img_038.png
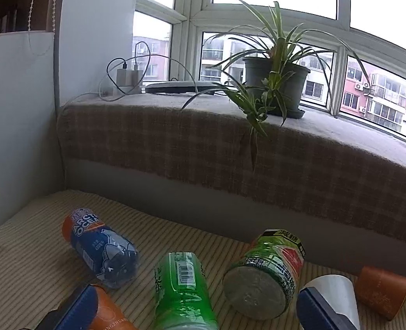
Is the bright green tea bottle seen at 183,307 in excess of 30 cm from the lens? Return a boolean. false
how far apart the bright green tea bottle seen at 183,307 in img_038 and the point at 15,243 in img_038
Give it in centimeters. 33.2 cm
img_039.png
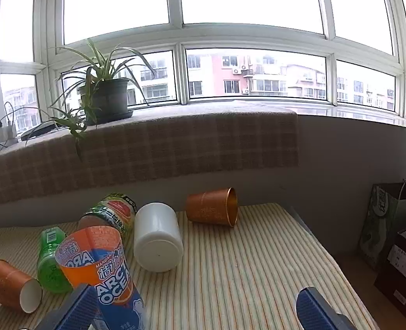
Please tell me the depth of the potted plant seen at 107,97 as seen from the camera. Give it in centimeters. 61.0 cm
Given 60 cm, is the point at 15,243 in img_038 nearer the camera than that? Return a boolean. true
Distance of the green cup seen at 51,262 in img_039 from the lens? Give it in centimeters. 26.3 cm
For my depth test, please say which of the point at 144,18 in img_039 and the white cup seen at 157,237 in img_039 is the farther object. the point at 144,18 in img_039
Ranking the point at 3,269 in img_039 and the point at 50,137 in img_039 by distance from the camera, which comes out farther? the point at 50,137 in img_039
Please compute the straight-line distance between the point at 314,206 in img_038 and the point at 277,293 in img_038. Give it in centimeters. 19.7 cm
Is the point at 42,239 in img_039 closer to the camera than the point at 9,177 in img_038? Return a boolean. true
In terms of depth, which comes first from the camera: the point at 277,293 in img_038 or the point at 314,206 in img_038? the point at 277,293 in img_038
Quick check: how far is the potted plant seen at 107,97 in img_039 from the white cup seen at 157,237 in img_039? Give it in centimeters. 46.2 cm
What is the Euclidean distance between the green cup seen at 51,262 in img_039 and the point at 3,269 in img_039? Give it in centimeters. 8.4 cm
